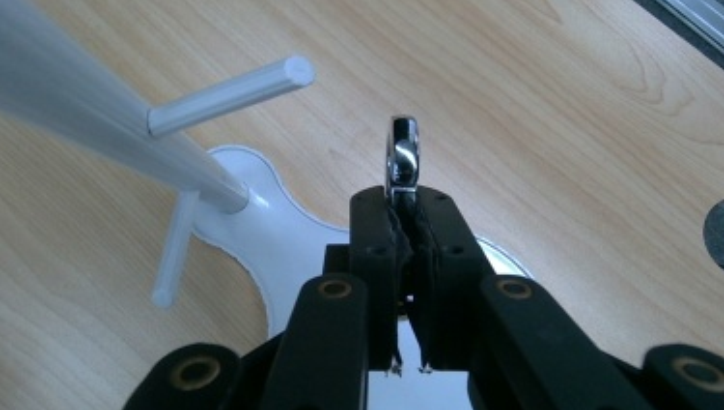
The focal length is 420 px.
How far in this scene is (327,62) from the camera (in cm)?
26.2

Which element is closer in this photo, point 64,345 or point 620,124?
point 64,345

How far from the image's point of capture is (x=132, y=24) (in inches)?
10.24

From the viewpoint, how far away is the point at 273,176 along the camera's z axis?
240mm

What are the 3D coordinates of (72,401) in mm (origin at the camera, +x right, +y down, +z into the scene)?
(-160, 108, 233)

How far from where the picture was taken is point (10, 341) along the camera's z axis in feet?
0.772

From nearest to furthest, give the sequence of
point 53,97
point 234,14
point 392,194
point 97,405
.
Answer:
point 53,97 → point 392,194 → point 97,405 → point 234,14

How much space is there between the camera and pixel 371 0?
0.879 feet

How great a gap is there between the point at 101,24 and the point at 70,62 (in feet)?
0.736

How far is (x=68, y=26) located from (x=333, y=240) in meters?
0.214

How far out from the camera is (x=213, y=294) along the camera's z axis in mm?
243

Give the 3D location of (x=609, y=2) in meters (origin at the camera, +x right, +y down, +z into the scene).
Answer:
(0.164, -0.134, 0.274)

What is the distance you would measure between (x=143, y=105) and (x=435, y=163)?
17.9 cm

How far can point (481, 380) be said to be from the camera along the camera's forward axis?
2.89 inches

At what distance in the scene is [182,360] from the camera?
0.059 m

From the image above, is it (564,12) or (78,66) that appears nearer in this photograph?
(78,66)

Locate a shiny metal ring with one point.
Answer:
(402, 159)

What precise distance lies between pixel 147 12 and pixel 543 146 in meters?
0.263
